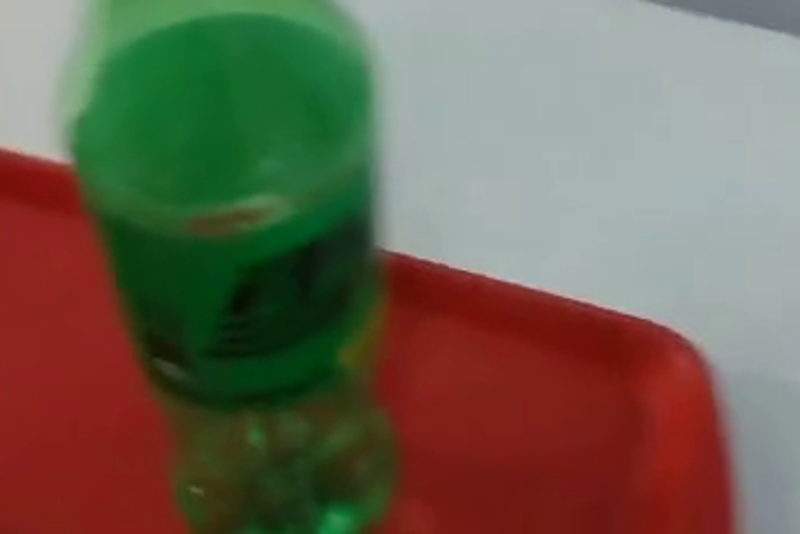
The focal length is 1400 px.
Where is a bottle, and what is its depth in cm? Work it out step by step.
Location: (220, 70)
Opposite edges: (74, 163), (374, 144)
Size in pixels = √((374 - 74)² + (163 - 144)²) = 301 px
Actual size ≈ 5.7 cm
Depth = focal length × actual size / size in pixels = 1400 × 5.7 / 301 = 26.5 cm
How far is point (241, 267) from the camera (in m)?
0.272
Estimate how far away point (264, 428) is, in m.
0.326
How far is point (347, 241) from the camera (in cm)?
28.3
